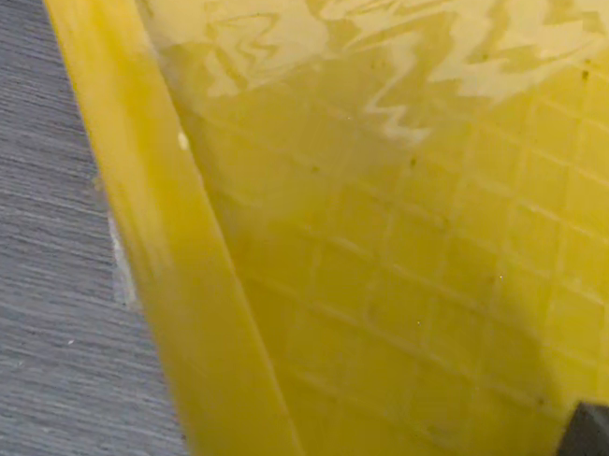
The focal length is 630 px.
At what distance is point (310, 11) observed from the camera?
0.114m

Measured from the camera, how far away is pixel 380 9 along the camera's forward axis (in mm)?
118

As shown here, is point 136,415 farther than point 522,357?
Yes

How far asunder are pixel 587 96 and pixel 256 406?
0.082 metres

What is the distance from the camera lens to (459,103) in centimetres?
11.7

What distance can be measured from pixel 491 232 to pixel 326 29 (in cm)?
4.4

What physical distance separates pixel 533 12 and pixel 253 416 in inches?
3.52

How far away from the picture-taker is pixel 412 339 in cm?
10.6

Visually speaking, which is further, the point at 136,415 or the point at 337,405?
the point at 136,415

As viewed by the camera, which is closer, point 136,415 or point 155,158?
point 155,158

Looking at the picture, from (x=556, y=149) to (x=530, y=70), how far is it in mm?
15

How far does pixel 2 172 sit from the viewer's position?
0.996ft

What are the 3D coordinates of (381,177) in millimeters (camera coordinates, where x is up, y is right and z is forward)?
(9, 13, 111)

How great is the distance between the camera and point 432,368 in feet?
0.347

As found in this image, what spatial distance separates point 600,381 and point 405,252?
0.116ft

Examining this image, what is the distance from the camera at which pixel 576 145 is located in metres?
0.121

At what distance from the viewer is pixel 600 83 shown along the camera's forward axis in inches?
4.91

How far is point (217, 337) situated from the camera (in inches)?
3.72

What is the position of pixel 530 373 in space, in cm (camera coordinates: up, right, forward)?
(-2.0, 3.5, 10.9)

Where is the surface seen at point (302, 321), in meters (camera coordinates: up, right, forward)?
(-0.013, -0.001, 0.102)

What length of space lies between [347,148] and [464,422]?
0.143ft
